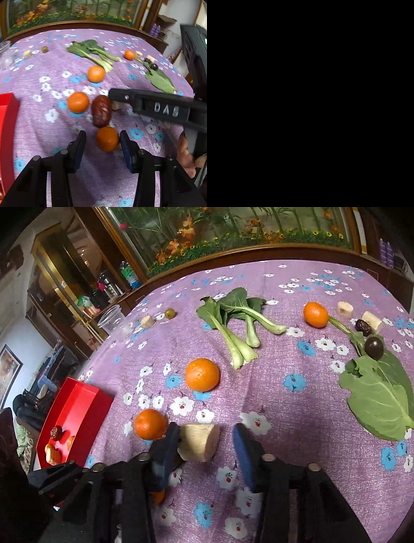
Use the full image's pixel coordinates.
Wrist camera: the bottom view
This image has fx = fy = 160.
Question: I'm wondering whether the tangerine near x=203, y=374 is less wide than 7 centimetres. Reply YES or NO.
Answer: YES.

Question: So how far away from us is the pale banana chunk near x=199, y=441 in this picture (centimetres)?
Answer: 11.3 centimetres from the camera.

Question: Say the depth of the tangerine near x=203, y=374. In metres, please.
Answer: About 0.153 metres from the camera.

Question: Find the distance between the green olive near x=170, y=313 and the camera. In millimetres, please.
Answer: Depth: 311 millimetres.

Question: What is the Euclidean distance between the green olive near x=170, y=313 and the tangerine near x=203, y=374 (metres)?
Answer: ~0.226 metres

